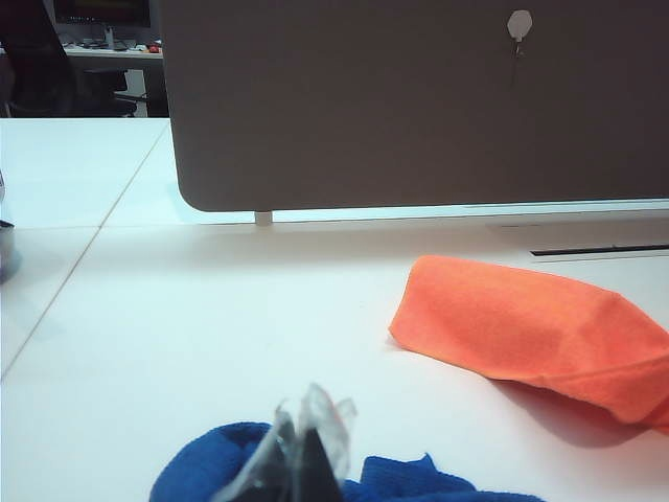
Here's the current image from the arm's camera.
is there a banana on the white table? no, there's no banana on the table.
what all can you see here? there's an orange cloth and a blue cloth on a white table, a dark divider panel, the gripper's tip, and an office chair, desk and monitor in the background.
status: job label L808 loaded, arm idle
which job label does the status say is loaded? the loaded job label is L808.
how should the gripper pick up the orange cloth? pinch a raised fold and lift gently
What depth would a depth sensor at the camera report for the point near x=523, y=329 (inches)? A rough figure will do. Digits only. 14
